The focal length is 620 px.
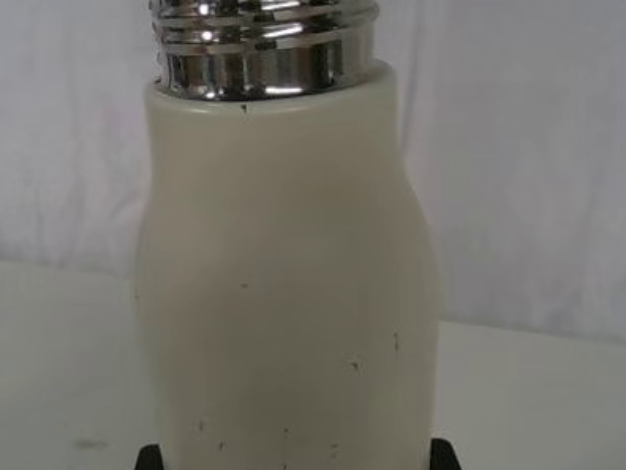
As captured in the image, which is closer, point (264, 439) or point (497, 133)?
point (264, 439)

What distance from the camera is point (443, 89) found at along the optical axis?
0.409 meters

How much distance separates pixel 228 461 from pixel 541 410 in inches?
9.71

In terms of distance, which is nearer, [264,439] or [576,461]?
[264,439]

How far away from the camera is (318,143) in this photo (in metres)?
0.110

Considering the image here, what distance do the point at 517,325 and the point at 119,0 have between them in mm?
376

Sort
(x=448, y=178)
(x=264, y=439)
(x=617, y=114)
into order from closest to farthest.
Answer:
1. (x=264, y=439)
2. (x=617, y=114)
3. (x=448, y=178)

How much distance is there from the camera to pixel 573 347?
383 mm

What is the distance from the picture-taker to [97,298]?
1.494ft

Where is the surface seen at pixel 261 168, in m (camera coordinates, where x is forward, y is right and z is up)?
(0.108, -0.009, 0.011)

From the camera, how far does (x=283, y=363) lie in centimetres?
12.0

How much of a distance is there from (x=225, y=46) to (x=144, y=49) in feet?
1.272

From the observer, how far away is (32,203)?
0.561 meters

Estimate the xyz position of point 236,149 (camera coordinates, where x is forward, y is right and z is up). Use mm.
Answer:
(107, -13, 15)

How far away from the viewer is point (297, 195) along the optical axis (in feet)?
0.362

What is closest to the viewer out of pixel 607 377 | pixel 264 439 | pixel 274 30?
pixel 274 30

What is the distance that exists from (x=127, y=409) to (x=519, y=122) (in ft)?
0.972

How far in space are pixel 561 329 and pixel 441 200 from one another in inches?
5.11

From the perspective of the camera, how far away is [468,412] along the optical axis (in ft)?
1.092

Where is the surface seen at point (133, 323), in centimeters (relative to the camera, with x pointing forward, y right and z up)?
(42.2, -12.4, -6.1)

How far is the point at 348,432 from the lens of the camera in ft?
0.427

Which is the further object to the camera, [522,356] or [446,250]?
[446,250]

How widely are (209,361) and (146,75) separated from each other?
1.289 ft
